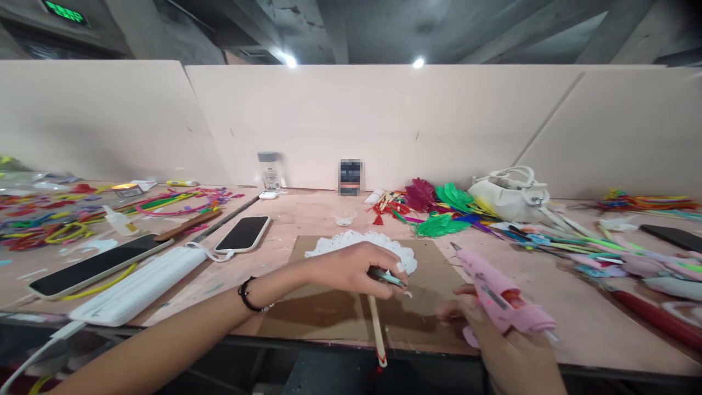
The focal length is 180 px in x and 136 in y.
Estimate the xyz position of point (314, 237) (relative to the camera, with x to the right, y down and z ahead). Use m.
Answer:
(-0.074, 0.119, 0.417)

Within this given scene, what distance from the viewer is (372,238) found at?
0.406m

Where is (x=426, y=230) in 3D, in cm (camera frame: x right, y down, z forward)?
(20.8, 10.5, 45.0)

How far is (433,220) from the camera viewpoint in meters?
0.484

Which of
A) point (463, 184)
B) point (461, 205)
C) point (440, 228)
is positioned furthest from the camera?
point (463, 184)

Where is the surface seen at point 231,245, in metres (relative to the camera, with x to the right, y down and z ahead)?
(-0.243, 0.129, 0.373)

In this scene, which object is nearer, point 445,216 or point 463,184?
point 445,216

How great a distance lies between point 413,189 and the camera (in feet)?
2.100

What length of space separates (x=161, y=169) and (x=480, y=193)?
123.4 cm

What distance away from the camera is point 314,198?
64.5 cm

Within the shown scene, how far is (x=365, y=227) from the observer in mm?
470

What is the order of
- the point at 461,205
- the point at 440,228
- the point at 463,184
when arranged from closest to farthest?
the point at 440,228
the point at 461,205
the point at 463,184

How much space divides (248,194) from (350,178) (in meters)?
0.395

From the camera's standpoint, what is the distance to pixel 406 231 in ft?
1.488

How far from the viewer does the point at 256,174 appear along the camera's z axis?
67.5 cm

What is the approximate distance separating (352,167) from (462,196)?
0.394m

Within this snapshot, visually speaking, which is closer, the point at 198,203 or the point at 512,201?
the point at 512,201

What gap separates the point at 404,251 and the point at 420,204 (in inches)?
10.94

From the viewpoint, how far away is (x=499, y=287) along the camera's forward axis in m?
0.174

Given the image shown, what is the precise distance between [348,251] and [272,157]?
1.807 feet

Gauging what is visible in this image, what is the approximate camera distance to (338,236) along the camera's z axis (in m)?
0.417

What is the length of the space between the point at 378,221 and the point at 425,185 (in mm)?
287

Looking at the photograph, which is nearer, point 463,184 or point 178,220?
point 178,220
